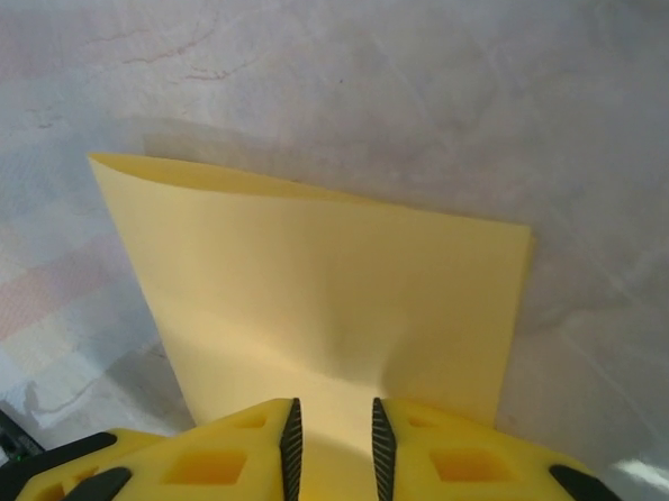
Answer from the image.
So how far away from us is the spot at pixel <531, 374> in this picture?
7.1 cm

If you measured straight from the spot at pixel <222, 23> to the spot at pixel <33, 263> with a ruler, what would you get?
16.2 cm

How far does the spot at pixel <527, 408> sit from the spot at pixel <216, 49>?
8.1 cm

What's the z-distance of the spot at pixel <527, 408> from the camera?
7.5 cm

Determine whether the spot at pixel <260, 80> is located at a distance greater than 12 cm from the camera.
no

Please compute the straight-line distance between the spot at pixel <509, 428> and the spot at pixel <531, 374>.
1.4 cm

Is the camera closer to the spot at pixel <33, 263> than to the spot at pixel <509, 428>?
no

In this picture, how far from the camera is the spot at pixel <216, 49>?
7.6 cm

